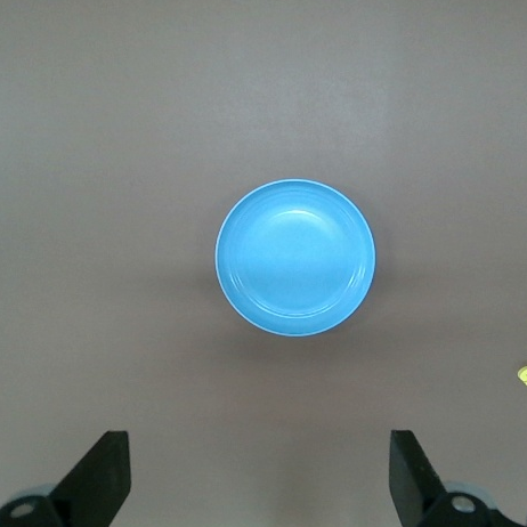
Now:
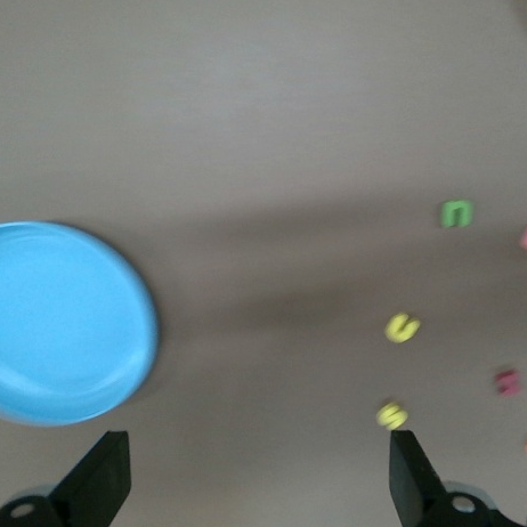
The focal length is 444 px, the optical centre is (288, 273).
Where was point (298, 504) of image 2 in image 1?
[438, 439]
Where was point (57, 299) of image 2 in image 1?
[303, 241]
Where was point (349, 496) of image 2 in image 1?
[480, 440]
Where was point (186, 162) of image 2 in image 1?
[419, 156]
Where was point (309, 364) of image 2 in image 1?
[473, 322]
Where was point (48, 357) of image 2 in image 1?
[284, 284]
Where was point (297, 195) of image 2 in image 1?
[492, 192]
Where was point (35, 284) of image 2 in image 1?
[291, 227]
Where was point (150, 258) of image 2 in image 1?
[376, 221]
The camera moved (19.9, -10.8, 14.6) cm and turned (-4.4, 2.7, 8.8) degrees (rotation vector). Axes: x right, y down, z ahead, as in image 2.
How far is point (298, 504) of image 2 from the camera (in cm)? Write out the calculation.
In image 1: (438, 439)
Lens distortion: small
With the camera's turn undone = (438, 439) rotated by (4.4, -2.7, -8.8) degrees = (432, 377)
Parallax in x = 432 - 298 = 134 px
Pixels from centre = 432 - 288 = 144 px
Depth = (focal length × move right - pixels from centre × move ahead) / parallax = (444 × 19.9 - 144 × 14.6) / 134 = (8835.6 - 2102.4) / 134 = 6733.2 / 134 = 50.2 cm
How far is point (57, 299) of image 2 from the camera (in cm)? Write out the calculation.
In image 1: (303, 241)
Lens distortion: small
With the camera's turn undone = (303, 241) rotated by (4.4, -2.7, -8.8) degrees = (274, 206)
Parallax in x = 274 - 57 = 217 px
Pixels from centre = 274 - 288 = -14 px
Depth = (focal length × move right - pixels from centre × move ahead) / parallax = (444 × 19.9 - (-14) × 14.6) / 217 = (8835.6 - (-204.4)) / 217 = 9040 / 217 = 41.7 cm
